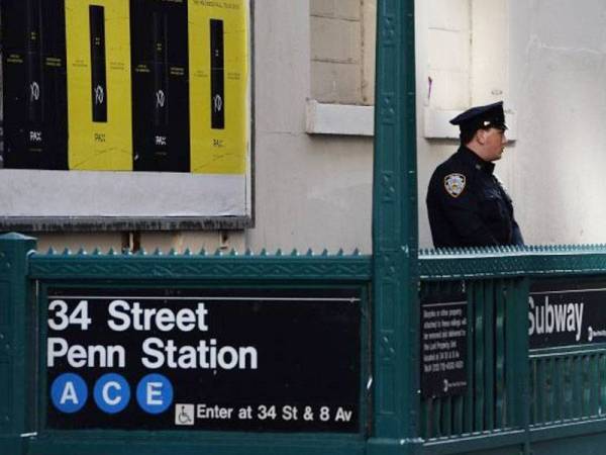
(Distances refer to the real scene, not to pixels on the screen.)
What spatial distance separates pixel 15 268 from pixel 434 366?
1.69m

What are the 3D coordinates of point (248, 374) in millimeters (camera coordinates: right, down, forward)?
(-208, 566, 10096)

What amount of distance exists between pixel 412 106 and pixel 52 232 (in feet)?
15.9

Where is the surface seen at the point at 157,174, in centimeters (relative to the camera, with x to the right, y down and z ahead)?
(-85, -31, 1533)

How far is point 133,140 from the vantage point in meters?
15.1

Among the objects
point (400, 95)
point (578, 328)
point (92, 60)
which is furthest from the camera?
point (92, 60)

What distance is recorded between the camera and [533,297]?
11.6 meters

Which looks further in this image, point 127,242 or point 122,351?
point 127,242

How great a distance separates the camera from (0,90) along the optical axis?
45.8ft

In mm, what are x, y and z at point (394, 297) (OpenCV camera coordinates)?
(346, 265, 9918)

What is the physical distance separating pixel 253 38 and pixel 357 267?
6450mm

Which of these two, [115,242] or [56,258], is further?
[115,242]

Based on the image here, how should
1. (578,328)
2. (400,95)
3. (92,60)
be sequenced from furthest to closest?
(92,60) > (578,328) > (400,95)

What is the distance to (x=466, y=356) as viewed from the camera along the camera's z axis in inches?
421

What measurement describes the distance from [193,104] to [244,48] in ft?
2.11

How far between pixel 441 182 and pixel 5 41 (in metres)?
2.45

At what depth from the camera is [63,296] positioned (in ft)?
33.4

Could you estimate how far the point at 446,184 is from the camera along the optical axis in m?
13.6

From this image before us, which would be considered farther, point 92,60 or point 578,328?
point 92,60

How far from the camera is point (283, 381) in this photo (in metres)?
10.1

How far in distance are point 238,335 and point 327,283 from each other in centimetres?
40

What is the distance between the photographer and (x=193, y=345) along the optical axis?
10.1m

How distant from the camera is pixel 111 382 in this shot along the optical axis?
10.2m
